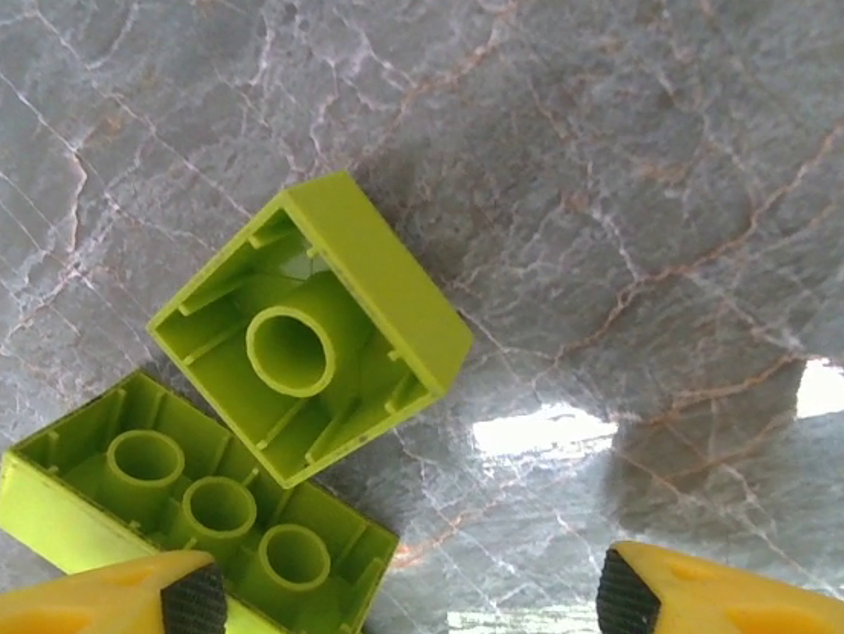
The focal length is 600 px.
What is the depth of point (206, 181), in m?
0.099
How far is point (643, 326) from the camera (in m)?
0.087
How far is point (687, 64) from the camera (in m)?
0.072
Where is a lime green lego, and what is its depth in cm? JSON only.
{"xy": [301, 379], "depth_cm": 8.7}
